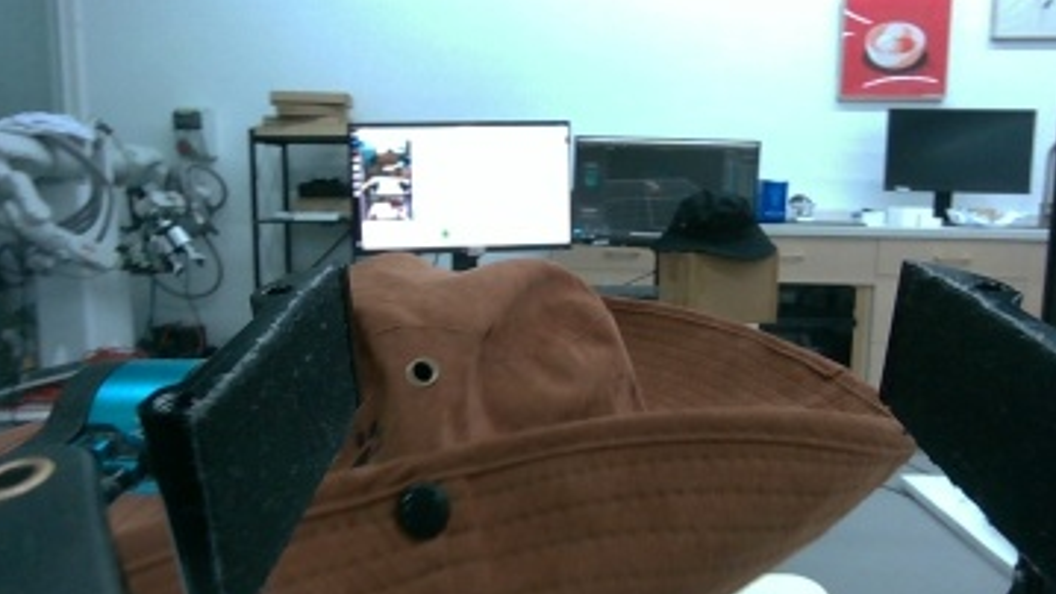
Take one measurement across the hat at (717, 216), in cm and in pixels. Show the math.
Actual span ≈ 14.7 cm
Edges: (714, 253), (719, 194)
Span in the image = √((719 − 714)² + (253 − 194)²) = 59 px
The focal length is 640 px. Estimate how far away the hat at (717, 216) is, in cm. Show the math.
Depth = focal length × actual span ÷ span in the image = 640 × 14.7 ÷ 59 = 159.5 cm
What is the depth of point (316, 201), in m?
3.264
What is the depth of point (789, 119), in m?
2.956
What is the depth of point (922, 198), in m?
2.990
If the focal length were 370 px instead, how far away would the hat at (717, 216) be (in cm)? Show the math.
Depth = focal length × actual span ÷ span in the image = 370 × 14.7 ÷ 59 = 92.2 cm
